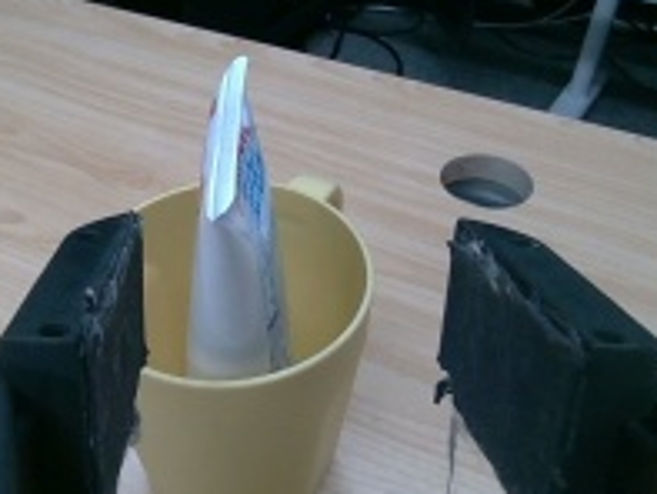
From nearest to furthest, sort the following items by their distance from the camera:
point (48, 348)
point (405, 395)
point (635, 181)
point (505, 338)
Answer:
point (48, 348) < point (505, 338) < point (405, 395) < point (635, 181)

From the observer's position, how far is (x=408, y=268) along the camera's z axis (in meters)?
0.362

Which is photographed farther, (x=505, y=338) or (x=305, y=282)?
(x=305, y=282)

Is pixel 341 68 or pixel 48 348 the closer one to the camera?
pixel 48 348

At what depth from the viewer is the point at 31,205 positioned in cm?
38.9

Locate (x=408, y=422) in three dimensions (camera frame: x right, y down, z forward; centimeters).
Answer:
(3.1, 7.0, 29.6)

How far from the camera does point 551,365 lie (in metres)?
0.079

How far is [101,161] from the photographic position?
421mm

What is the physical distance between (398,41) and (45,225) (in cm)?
164.8

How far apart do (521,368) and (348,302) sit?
14.8 cm

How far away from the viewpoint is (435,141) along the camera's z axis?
0.444 metres

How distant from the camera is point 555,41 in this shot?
75.41 inches

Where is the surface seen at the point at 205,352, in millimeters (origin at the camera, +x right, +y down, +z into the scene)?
(-32, 27, 186)

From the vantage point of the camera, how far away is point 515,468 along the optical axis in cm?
8.8

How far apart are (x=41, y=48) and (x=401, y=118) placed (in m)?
0.278

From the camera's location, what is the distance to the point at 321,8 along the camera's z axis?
1.818 meters

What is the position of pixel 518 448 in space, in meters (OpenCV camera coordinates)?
(0.022, 0.023, 0.087)

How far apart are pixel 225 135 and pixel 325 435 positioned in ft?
0.359

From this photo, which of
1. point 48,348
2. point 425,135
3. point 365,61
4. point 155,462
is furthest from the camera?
point 365,61

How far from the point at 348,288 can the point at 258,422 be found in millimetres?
57

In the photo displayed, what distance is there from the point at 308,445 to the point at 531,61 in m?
1.766

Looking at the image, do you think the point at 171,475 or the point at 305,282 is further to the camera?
the point at 305,282

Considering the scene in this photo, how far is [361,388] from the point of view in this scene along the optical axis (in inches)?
12.09
